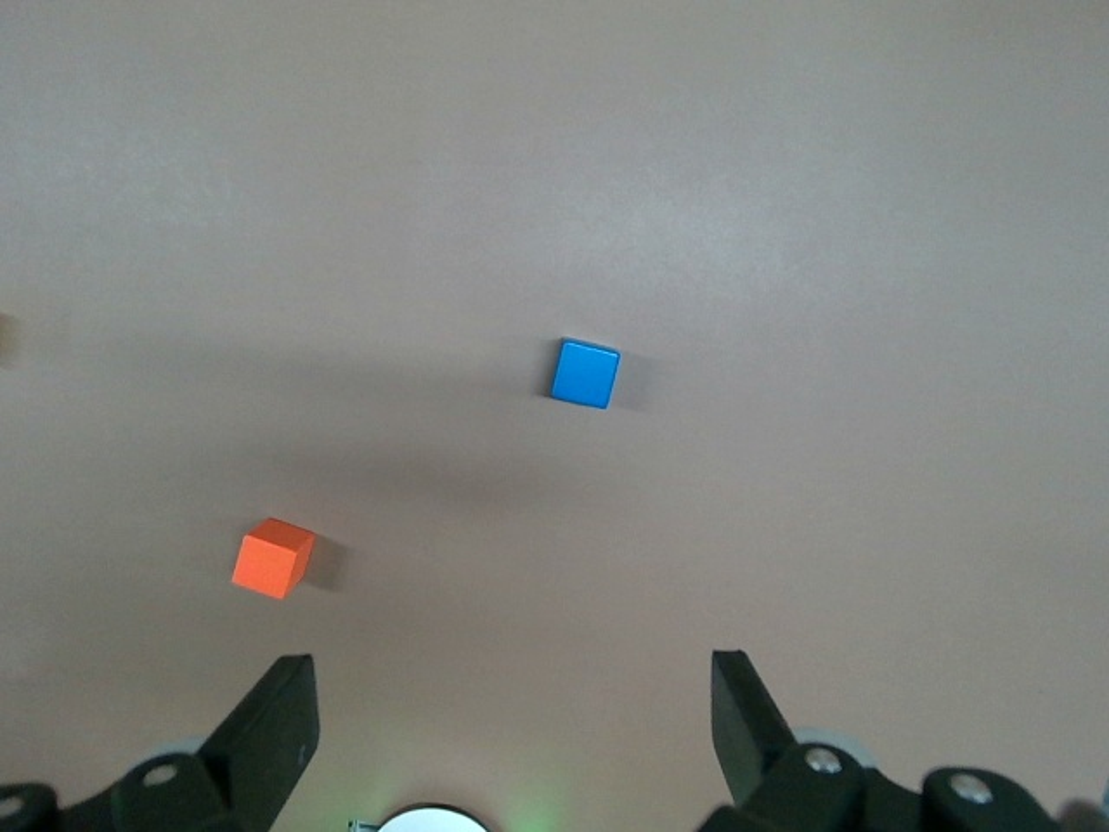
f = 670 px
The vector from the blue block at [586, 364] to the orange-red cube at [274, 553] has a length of 0.328 meters.
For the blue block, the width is 0.049 meters.
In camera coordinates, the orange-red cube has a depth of 0.603 meters.
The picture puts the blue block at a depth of 0.571 meters.
